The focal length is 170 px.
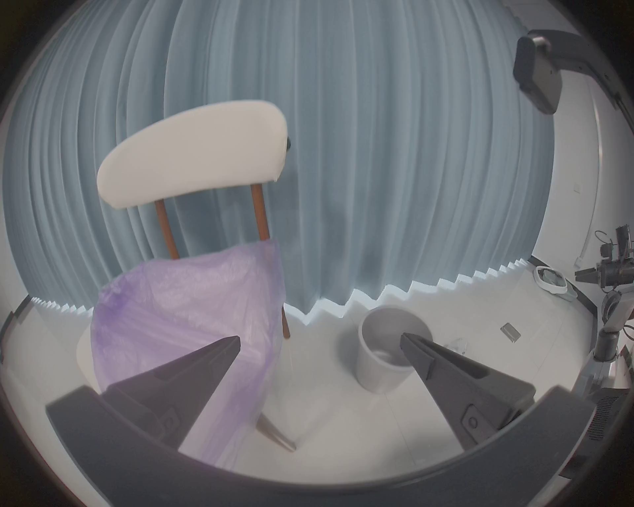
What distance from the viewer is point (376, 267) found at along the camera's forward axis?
33.88 inches

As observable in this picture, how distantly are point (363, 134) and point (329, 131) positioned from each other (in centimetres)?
13.1

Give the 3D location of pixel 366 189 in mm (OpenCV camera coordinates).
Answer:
(208, -273, 678)

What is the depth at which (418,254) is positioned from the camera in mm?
837

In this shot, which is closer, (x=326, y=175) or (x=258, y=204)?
(x=258, y=204)

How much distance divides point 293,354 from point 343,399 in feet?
0.934

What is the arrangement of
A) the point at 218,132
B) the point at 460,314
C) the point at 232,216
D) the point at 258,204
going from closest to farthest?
the point at 218,132, the point at 258,204, the point at 232,216, the point at 460,314

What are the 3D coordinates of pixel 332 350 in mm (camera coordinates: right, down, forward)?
(65, 408, 661)

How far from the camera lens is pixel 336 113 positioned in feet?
1.627

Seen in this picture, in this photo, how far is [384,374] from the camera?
1.307 ft

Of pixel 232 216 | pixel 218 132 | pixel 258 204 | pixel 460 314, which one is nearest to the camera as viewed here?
pixel 218 132

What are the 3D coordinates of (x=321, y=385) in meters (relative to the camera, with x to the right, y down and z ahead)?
(0.015, 0.480, 0.530)

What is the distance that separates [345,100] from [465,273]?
1.243 m

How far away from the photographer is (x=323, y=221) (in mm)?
739

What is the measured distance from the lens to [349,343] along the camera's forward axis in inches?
26.91

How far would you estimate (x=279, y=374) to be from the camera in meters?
0.597

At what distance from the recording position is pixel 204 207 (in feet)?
1.689

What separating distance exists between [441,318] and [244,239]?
1012 millimetres

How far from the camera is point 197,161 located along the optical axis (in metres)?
0.297

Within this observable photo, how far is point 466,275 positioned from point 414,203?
0.735m

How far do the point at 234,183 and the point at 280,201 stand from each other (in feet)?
0.946

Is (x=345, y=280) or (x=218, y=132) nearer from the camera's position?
(x=218, y=132)

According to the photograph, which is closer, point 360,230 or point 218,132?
point 218,132
